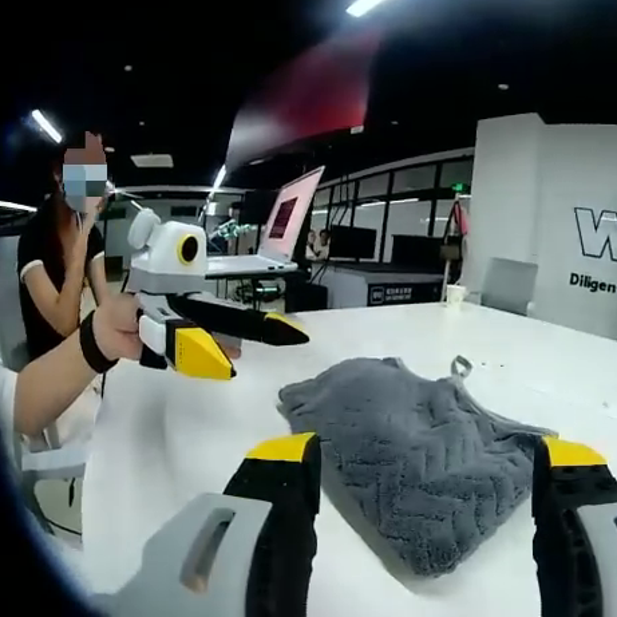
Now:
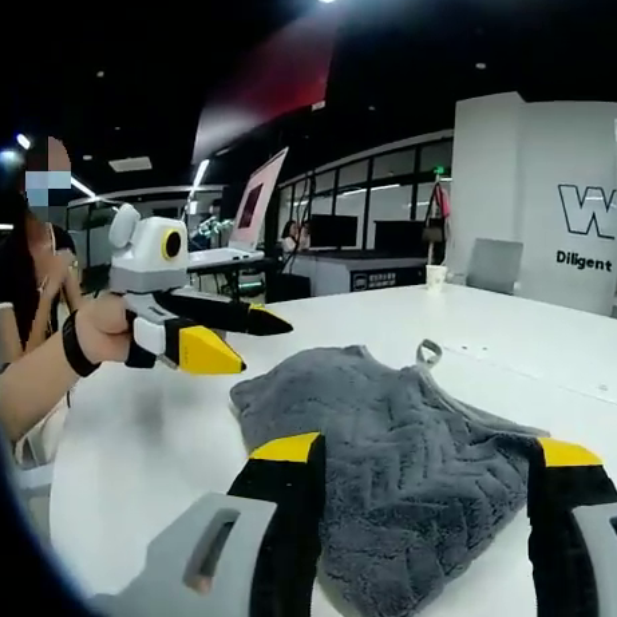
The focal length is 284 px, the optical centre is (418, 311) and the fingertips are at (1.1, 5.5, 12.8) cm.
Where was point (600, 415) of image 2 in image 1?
[607, 429]
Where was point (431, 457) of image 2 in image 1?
[467, 447]
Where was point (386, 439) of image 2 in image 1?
[431, 433]
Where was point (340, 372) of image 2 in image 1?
[386, 380]
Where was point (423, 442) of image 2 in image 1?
[461, 436]
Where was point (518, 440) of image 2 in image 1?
[533, 438]
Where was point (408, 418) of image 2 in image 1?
[449, 418]
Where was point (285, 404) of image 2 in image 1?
[344, 404]
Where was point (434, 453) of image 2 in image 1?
[469, 445]
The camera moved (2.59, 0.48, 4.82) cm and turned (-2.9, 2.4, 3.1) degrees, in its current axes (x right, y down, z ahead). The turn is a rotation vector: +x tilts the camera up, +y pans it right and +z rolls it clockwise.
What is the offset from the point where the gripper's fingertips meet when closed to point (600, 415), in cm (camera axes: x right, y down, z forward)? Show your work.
Same point in image 1: (607, 429)
Lens distortion: too large to triangulate
Depth ~ 26.4 cm
Right of the camera ~ 21.1 cm
Down from the camera ~ 12.1 cm
Offset = (right, down, depth) - fingertips = (21.1, 12.1, 26.4) - (1.1, 5.5, 12.8) = (20.0, 6.6, 13.6) cm
Would the fingertips close on that exact spot? no
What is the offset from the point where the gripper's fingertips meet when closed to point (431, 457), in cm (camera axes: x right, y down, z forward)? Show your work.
Same point in image 1: (467, 447)
Lens distortion: too large to triangulate
Depth ~ 15.0 cm
Right of the camera ~ 0.8 cm
Down from the camera ~ 8.5 cm
Offset = (right, down, depth) - fingertips = (0.8, 8.5, 15.0) - (1.1, 5.5, 12.8) = (-0.3, 3.0, 2.2) cm
Would the fingertips close on that exact spot? no
